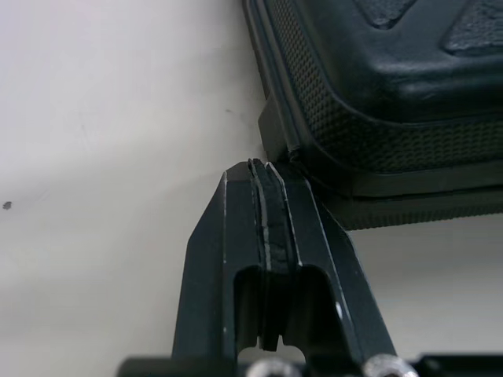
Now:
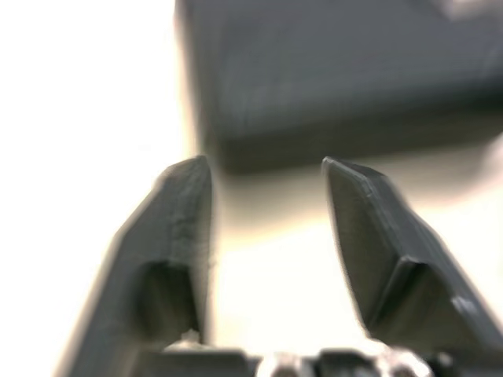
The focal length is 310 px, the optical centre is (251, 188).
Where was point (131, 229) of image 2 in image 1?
on the gripper
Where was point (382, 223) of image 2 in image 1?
on the gripper
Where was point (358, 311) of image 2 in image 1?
on the gripper
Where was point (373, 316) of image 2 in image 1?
on the gripper
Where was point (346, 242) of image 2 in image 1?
on the gripper
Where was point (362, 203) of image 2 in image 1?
on the gripper
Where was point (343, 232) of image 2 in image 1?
on the gripper
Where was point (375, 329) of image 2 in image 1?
on the gripper
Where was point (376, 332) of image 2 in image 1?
on the gripper
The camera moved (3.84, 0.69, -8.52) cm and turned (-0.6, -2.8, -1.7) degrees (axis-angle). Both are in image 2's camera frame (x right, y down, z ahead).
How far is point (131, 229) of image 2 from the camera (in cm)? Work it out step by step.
Same point in image 1: it moves with the camera, so can't triangulate
Depth by eye: about 6.1 cm
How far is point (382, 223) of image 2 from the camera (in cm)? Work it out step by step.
Same point in image 1: it moves with the camera, so can't triangulate
Depth by eye: about 6.1 cm
